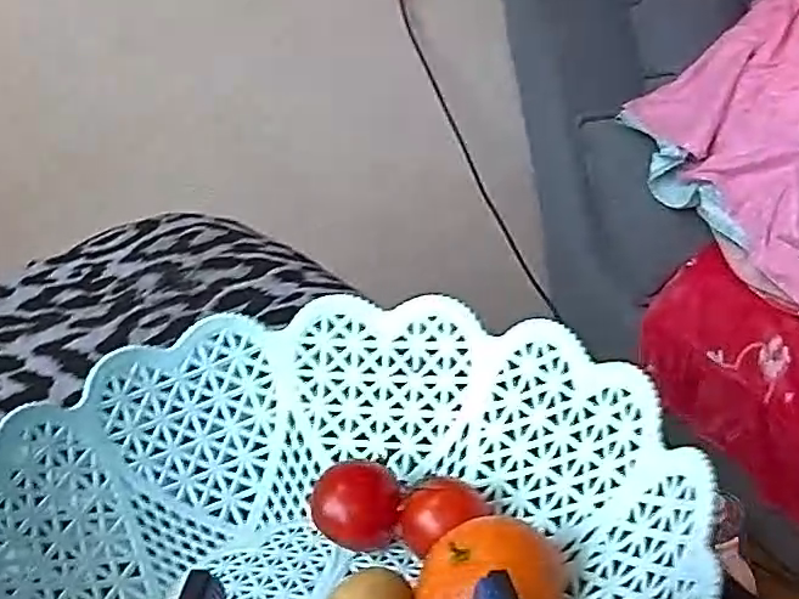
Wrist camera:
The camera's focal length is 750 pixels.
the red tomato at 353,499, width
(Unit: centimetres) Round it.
I'd put it at 3 centimetres.
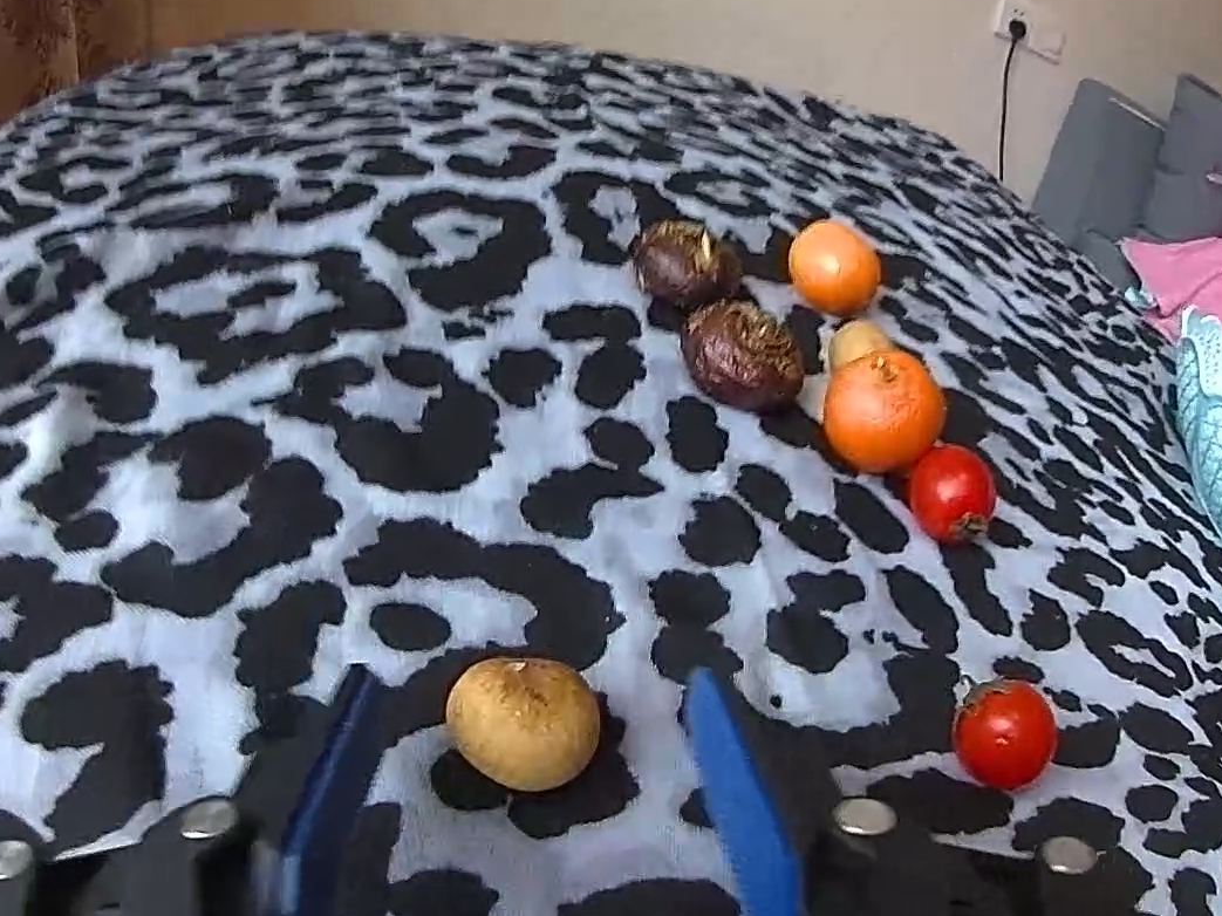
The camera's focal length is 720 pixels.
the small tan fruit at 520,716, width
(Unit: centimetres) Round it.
I'd put it at 3 centimetres.
